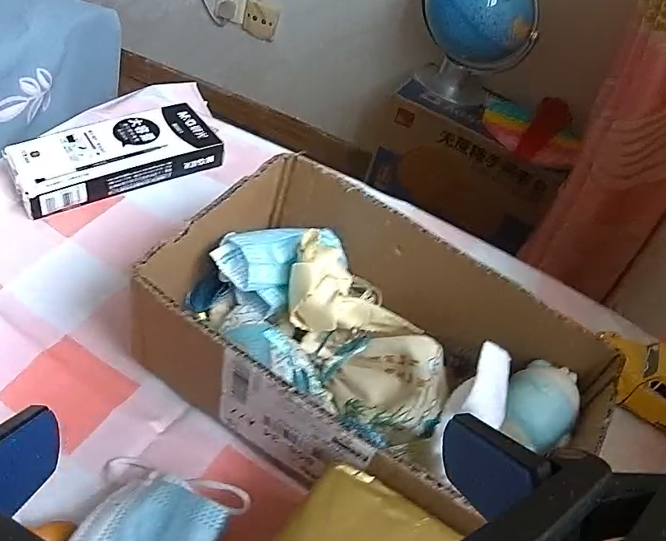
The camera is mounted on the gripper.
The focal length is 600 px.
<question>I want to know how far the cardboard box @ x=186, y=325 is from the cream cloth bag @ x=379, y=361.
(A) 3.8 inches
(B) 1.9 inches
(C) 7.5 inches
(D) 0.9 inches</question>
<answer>(A) 3.8 inches</answer>
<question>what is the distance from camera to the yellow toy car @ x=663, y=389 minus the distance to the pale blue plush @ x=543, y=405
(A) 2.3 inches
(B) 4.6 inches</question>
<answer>(A) 2.3 inches</answer>
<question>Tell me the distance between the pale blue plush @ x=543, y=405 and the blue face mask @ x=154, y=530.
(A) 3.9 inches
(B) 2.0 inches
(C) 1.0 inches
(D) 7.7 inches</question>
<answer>(D) 7.7 inches</answer>
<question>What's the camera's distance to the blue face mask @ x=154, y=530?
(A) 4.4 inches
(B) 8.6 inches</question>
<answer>(B) 8.6 inches</answer>
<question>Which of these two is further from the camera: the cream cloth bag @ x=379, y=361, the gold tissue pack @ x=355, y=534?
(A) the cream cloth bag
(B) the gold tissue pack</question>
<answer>(A) the cream cloth bag</answer>
